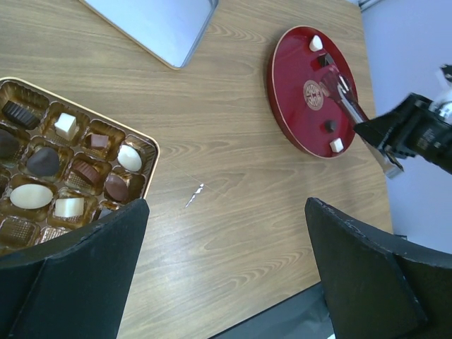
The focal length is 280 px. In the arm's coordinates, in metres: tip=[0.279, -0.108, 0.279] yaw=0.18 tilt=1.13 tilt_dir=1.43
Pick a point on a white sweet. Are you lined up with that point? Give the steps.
White sweet: at (30, 195)
Spot straight below the gripper: (117, 210)
Offset right in the image ~ -0.098 m
Offset up in the image ~ 0.015 m
Image right, in the arm's axes = (cos(yaw), sin(yaw)) = (cos(0.18), sin(0.18)) = (0.984, 0.179)
Image up, in the arm's axes = (-sin(yaw), cos(yaw)) = (-0.179, 0.984)
Move = offset right * image right + offset up * image up = -0.098 * (0.984, 0.179) + 0.015 * (-0.179, 0.984) = (-0.099, -0.003) m
New position = tip + move = (0.279, -0.108) + (-0.099, -0.003) = (0.180, -0.111) m
Length of the move = sqrt((-0.099)**2 + (-0.003)**2) = 0.099 m
Lined up (within 0.02 m)? 0.099 >= 0.02, so no
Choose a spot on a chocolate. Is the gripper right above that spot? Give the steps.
Chocolate: at (16, 113)
Spot straight below the gripper: (117, 210)
Offset right in the image ~ -0.116 m
Offset up in the image ~ 0.104 m
Image right, in the arm's axes = (cos(yaw), sin(yaw)) = (cos(0.18), sin(0.18)) = (0.984, 0.179)
Image up, in the arm's axes = (-sin(yaw), cos(yaw)) = (-0.179, 0.984)
Move = offset right * image right + offset up * image up = -0.116 * (0.984, 0.179) + 0.104 * (-0.179, 0.984) = (-0.133, 0.082) m
New position = tip + move = (0.279, -0.108) + (-0.133, 0.082) = (0.146, -0.026) m
Length of the move = sqrt((-0.133)**2 + 0.082**2) = 0.156 m
Lined up (within 0.02 m)? 0.156 >= 0.02, so no
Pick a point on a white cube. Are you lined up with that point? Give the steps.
White cube: at (69, 207)
Spot straight below the gripper: (117, 210)
Offset right in the image ~ -0.060 m
Offset up in the image ~ 0.002 m
Image right, in the arm's axes = (cos(yaw), sin(yaw)) = (cos(0.18), sin(0.18)) = (0.984, 0.179)
Image up, in the arm's axes = (-sin(yaw), cos(yaw)) = (-0.179, 0.984)
Move = offset right * image right + offset up * image up = -0.060 * (0.984, 0.179) + 0.002 * (-0.179, 0.984) = (-0.059, -0.009) m
New position = tip + move = (0.279, -0.108) + (-0.059, -0.009) = (0.220, -0.117) m
Length of the move = sqrt((-0.059)**2 + (-0.009)**2) = 0.060 m
Lined up (within 0.02 m)? 0.060 >= 0.02, so no
